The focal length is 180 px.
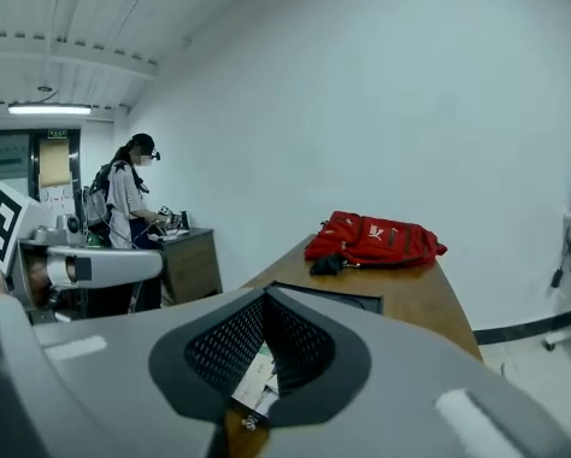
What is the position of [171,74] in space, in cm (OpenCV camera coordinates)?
(-131.1, -177.7, 142.7)

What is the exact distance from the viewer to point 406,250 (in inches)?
23.28

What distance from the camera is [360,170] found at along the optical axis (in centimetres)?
88.3

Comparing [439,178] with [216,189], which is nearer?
[439,178]

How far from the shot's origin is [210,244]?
157.3 cm

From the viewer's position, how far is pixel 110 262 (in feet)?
0.376

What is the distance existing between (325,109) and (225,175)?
0.878 meters

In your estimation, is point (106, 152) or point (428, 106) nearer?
point (428, 106)

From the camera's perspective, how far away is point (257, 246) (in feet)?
4.457

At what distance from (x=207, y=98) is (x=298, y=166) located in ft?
3.524

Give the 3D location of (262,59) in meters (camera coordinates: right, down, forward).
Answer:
(-0.141, -1.155, 0.933)

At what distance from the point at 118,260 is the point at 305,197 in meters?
1.010

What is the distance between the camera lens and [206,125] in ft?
4.330

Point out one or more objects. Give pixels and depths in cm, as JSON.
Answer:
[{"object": "dark cabinet", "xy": [182, 259], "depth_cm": 134.9}]

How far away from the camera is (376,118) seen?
0.769m

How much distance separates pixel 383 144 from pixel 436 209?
409 mm

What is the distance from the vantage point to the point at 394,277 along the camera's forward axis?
0.507 metres

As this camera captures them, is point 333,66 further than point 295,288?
Yes
